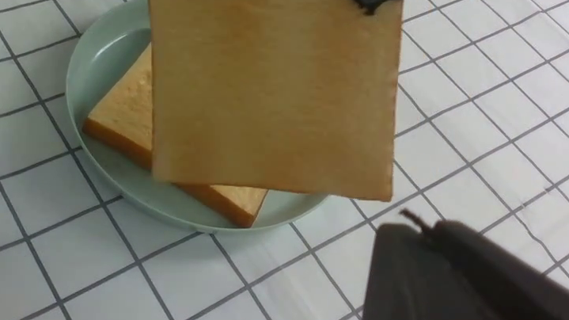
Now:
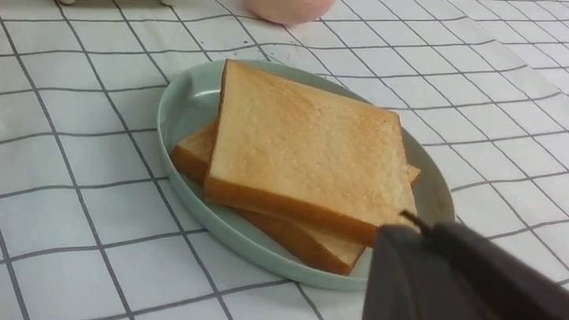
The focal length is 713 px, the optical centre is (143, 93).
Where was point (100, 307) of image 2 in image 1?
[32, 302]
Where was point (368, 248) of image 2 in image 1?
[270, 192]
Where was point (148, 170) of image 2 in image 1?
[64, 142]
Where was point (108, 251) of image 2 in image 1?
[34, 241]
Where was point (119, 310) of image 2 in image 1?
[50, 300]
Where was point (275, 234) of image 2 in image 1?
[186, 190]
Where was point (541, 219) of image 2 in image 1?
[441, 106]
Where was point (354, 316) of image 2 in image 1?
[261, 254]
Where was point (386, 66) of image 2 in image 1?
out of view
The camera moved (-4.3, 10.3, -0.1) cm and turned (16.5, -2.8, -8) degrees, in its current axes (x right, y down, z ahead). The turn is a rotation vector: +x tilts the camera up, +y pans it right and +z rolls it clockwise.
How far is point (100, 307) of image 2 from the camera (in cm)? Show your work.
Same point in image 1: (32, 302)
Lens distortion: small
With the camera's turn undone = (32, 302) rotated by (-16.5, 2.8, 8) degrees = (8, 531)
Shift in y = 531 - 307 = 224 px
Pixels from centre = 531 - 93 = 438 px
Depth = (focal length * move down - pixels from centre * move ahead) / shift = (713 * 10.3 - 438 * (-0.1)) / 224 = (7343.9 - (-43.8)) / 224 = 7387.7 / 224 = 33.0 cm
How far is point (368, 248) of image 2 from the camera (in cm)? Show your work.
Same point in image 1: (270, 192)
Lens distortion: small
With the camera's turn undone = (270, 192) rotated by (-16.5, 2.8, 8) degrees = (288, 440)
Shift in y = 440 - 248 = 192 px
Pixels from centre = 440 - 93 = 347 px
Depth = (focal length * move down - pixels from centre * move ahead) / shift = (713 * 10.3 - 347 * (-0.1)) / 192 = (7343.9 - (-34.7)) / 192 = 7378.6 / 192 = 38.4 cm
